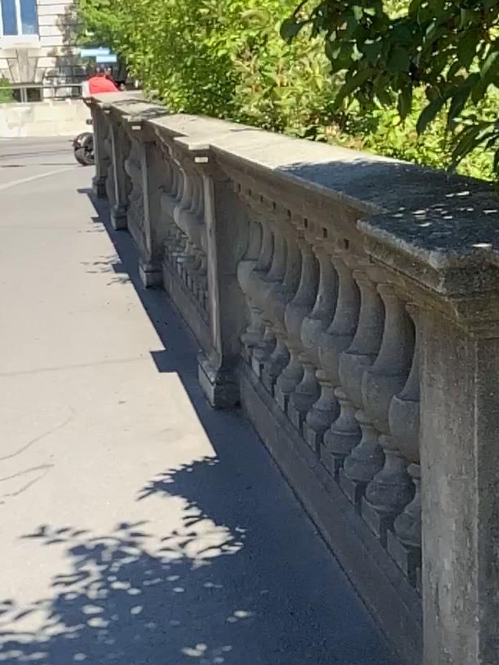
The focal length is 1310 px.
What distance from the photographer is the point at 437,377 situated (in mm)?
2219

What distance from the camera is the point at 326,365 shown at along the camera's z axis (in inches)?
146

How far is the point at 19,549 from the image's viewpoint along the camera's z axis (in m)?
3.82

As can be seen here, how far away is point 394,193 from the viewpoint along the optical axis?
2.61m

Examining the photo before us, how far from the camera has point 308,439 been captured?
3.93 meters

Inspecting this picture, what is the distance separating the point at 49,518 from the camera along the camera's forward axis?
4.07 meters

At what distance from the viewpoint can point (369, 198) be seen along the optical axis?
2685 millimetres

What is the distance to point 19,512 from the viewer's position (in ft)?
13.6

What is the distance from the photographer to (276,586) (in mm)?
3437
